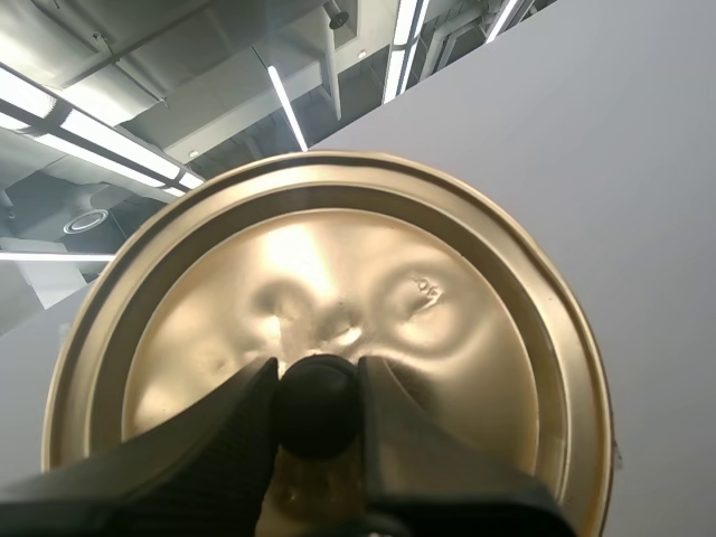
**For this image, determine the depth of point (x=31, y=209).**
2.34 m

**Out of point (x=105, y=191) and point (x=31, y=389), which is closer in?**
point (x=31, y=389)

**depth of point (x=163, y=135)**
2.46 m

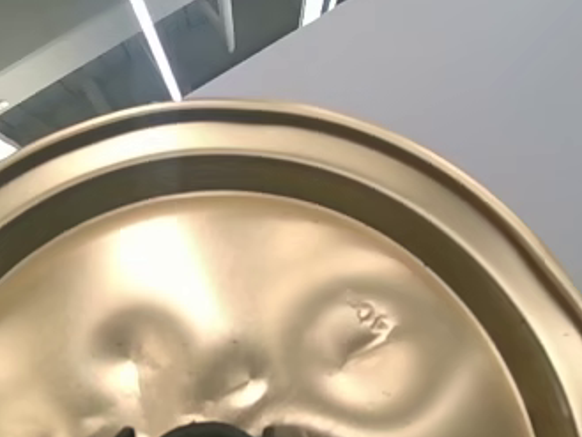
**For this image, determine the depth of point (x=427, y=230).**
0.15 m

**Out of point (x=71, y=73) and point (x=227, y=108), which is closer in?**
point (x=227, y=108)

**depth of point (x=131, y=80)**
3.07 m

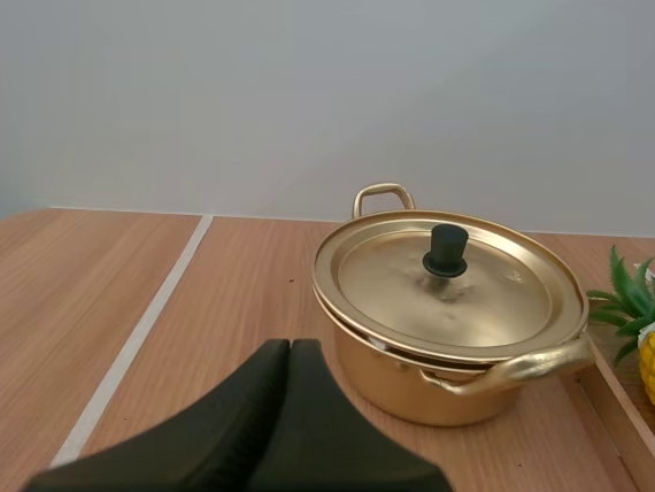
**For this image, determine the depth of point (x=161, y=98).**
0.44 m

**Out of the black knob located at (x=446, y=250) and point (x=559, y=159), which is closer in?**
the black knob located at (x=446, y=250)

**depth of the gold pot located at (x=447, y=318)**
0.24 m

